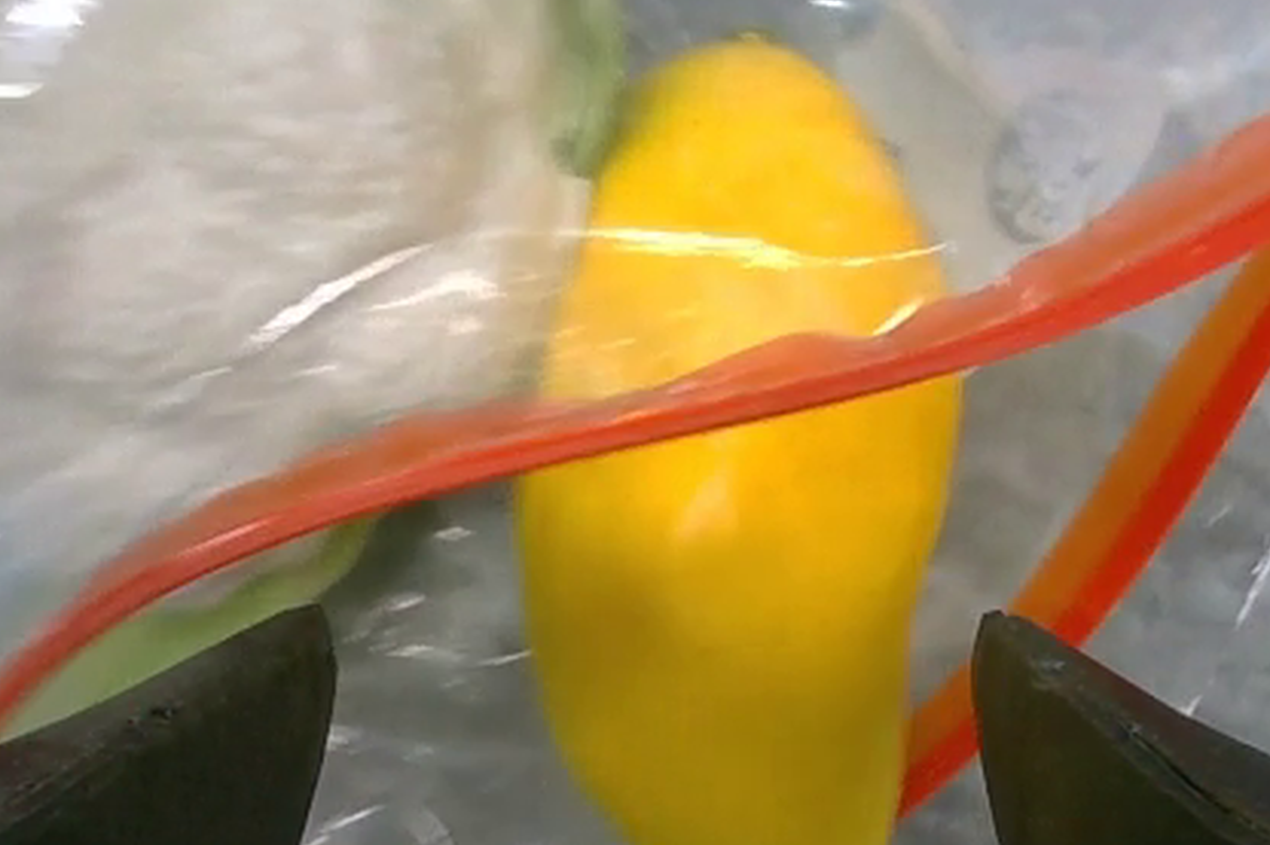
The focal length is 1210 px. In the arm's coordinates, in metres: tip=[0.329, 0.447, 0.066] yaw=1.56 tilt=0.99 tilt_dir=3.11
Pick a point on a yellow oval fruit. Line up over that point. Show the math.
Yellow oval fruit: pixel (722, 584)
Going straight down, the gripper lands at: (646, 642)
Error right in the image ≈ 0.010 m
Error up in the image ≈ 0.007 m
Image right, in the arm's axes = (cos(yaw), sin(yaw)) = (cos(1.56), sin(1.56)) = (0.011, 1.000)
Image up, in the arm's axes = (-sin(yaw), cos(yaw)) = (-1.000, 0.011)
Move = error right · image right + error up · image up = 0.010 · (0.011, 1.000) + 0.007 · (-1.000, 0.011) = (-0.007, 0.010) m
Goal = tip + move = (0.329, 0.447) + (-0.007, 0.010) = (0.322, 0.457) m
Length of the move = √((-0.007)² + 0.010²) = 0.012 m
Lined up before moving (within 0.02 m)? 0.012 < 0.02, so yes
